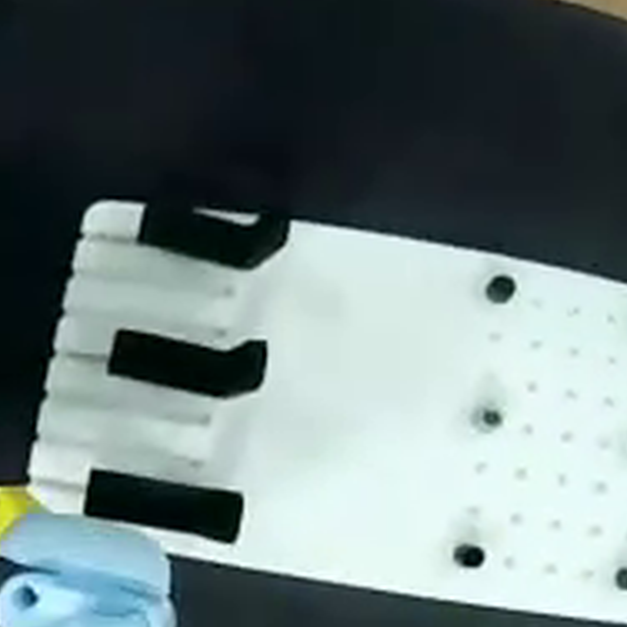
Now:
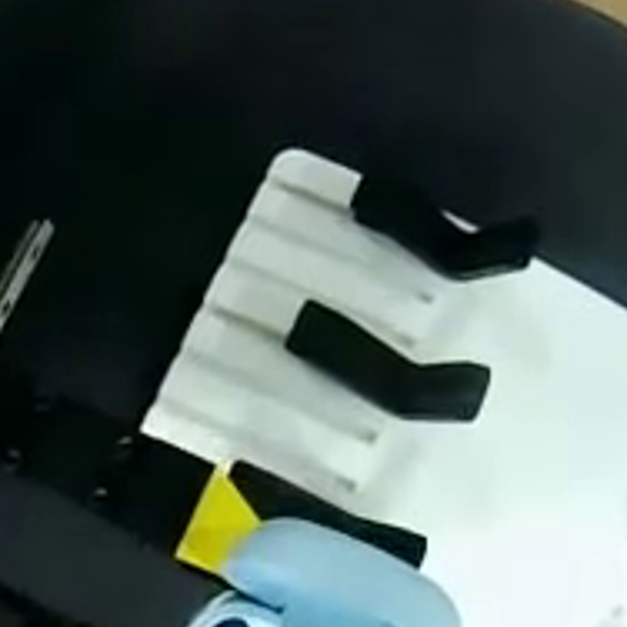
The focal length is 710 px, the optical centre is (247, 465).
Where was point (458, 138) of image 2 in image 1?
[237, 141]
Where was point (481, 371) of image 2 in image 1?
[260, 345]
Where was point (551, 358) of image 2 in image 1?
[349, 308]
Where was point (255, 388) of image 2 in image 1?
[107, 407]
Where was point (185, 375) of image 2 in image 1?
[52, 412]
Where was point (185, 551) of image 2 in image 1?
out of view
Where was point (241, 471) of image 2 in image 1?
[94, 476]
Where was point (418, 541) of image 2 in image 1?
[236, 498]
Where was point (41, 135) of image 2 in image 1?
out of view
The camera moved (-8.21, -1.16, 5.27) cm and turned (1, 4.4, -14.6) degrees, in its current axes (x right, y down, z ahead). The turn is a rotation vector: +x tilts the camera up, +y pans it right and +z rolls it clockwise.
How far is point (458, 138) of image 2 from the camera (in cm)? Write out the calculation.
In image 1: (237, 141)
Lens distortion: too large to triangulate
Depth ~ 27.8 cm
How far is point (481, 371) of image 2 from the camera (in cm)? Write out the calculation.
In image 1: (260, 345)
Lens distortion: too large to triangulate
Depth ~ 22.2 cm
